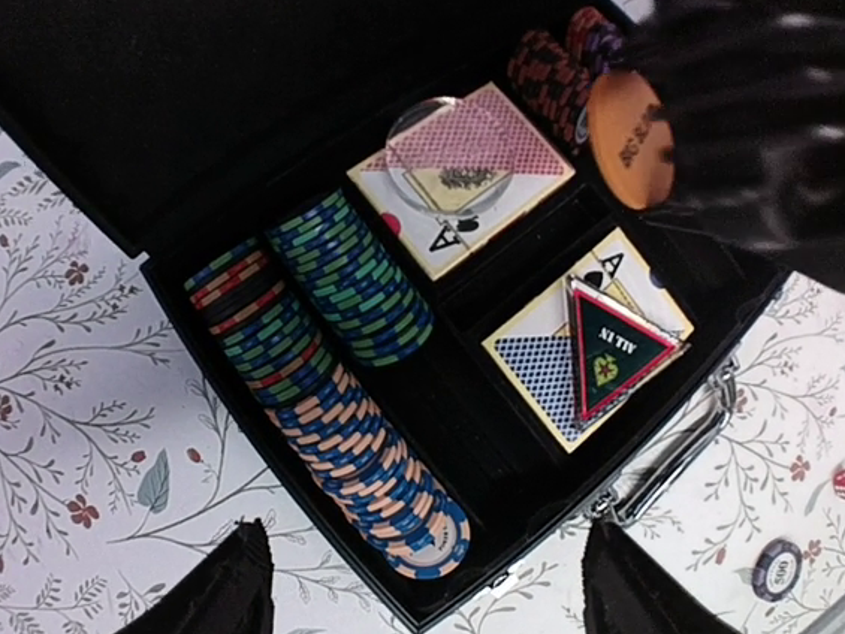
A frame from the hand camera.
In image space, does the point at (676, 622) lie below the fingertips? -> yes
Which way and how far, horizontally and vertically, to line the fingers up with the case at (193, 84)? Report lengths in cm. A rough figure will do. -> 9 to the left, 9 up
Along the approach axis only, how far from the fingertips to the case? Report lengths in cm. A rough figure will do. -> 13
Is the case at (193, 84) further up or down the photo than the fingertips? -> up
